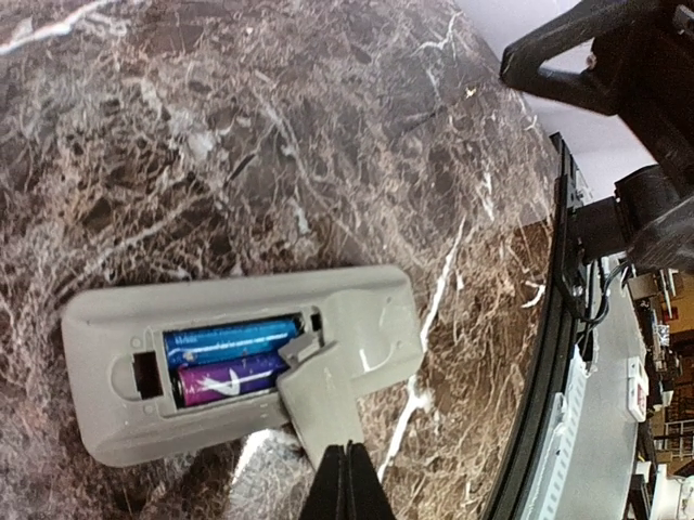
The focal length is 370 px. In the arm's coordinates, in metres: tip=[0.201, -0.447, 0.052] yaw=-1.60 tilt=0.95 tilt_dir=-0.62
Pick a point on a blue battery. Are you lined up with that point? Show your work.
Blue battery: pixel (191, 347)
Going straight down, the gripper lands at: (278, 440)
Gap right in the image ≈ -0.038 m
Gap up in the image ≈ 0.030 m
Image right, in the arm's axes = (cos(yaw), sin(yaw)) = (cos(-1.60), sin(-1.60)) = (-0.029, -1.000)
Image up, in the arm's axes = (-sin(yaw), cos(yaw)) = (1.000, -0.029)
Move = gap right × image right + gap up × image up = -0.038 × (-0.029, -1.000) + 0.030 × (1.000, -0.029) = (0.031, 0.037) m
Target = tip + move = (0.201, -0.447) + (0.031, 0.037) = (0.232, -0.410) m
Length of the move = √(0.031² + 0.037²) = 0.048 m
Lined up (within 0.02 m)? 0.048 ≥ 0.02, so no
